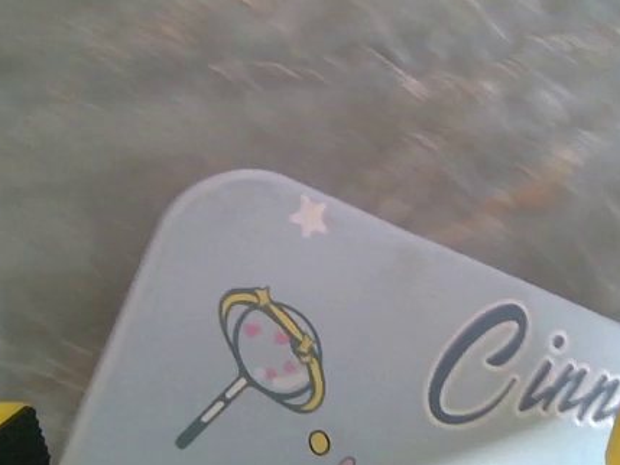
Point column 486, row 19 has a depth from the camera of 175 mm.
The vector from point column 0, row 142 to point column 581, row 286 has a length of 181 mm.
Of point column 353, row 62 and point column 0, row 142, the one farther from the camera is point column 353, row 62.
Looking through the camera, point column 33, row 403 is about 147 mm away.
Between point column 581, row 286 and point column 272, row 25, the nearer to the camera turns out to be point column 272, row 25.
